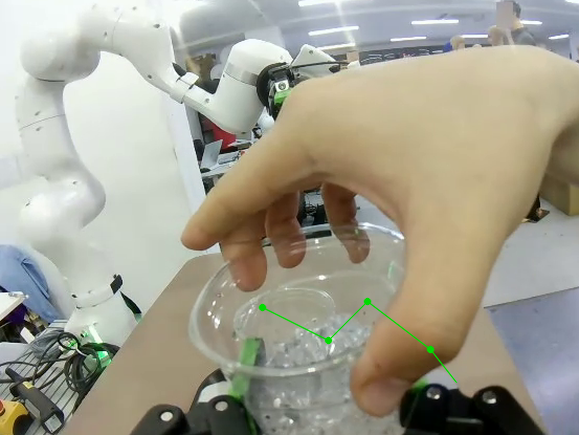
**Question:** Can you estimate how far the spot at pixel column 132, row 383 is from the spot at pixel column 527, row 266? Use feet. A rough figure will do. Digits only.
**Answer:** 8

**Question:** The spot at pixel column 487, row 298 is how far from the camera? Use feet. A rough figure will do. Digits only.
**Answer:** 7

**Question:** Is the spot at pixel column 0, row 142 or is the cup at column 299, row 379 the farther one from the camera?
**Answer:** spot at pixel column 0, row 142

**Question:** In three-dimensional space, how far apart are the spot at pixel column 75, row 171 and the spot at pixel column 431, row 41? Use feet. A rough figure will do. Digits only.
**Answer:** 18

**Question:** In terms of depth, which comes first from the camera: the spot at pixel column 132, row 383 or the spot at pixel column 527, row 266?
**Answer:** spot at pixel column 132, row 383

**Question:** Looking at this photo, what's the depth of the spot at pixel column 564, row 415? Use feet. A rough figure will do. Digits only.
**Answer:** 4

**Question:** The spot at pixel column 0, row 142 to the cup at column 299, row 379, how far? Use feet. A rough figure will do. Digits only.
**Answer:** 8

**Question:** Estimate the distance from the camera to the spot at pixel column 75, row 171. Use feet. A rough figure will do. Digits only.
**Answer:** 2

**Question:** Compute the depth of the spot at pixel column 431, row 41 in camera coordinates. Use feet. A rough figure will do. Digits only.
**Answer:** 16

